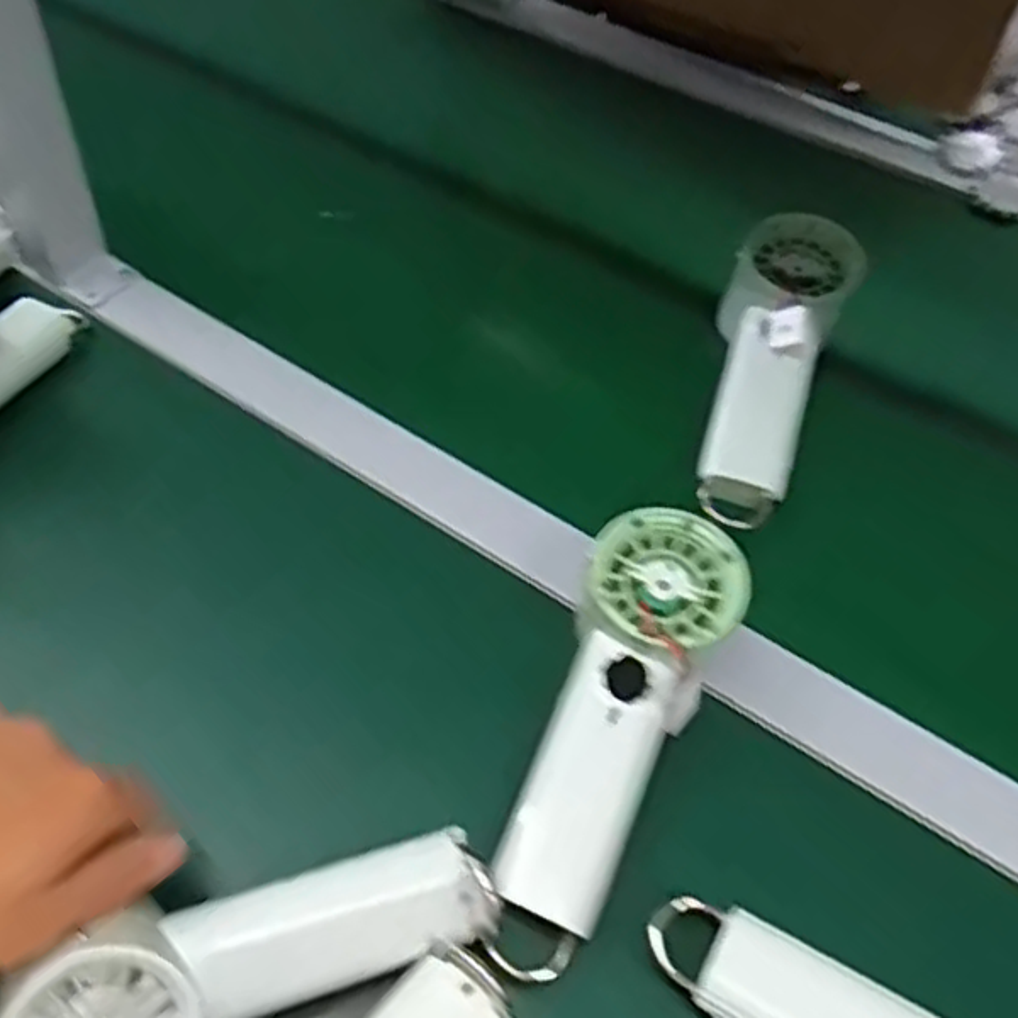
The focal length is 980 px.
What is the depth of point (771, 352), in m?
0.515
